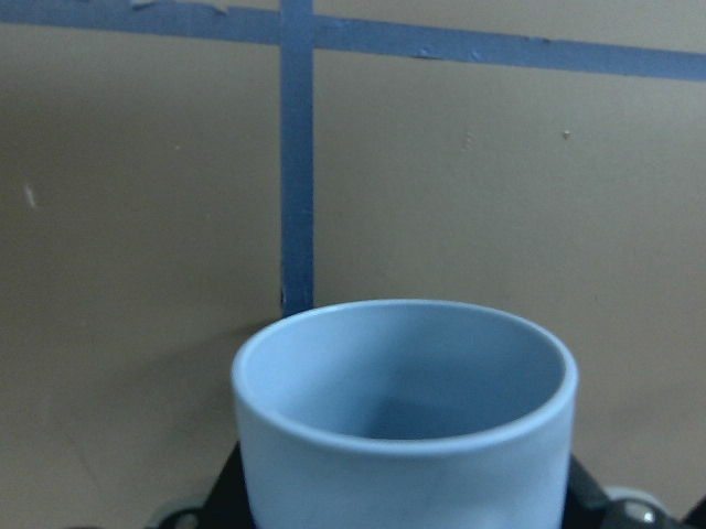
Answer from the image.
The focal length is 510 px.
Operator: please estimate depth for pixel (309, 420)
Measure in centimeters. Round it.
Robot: Close to 15 centimetres.
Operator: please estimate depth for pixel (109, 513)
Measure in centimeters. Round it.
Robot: Close to 15 centimetres.
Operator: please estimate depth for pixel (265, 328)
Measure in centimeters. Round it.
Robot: Close to 15 centimetres.
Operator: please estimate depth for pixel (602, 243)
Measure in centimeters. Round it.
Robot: Close to 19 centimetres.
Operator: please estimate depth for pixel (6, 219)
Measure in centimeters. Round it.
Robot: Close to 14 centimetres.
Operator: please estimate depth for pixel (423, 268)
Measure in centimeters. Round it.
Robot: Close to 17 centimetres.
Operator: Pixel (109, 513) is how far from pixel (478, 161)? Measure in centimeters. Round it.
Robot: Roughly 16 centimetres in a straight line.
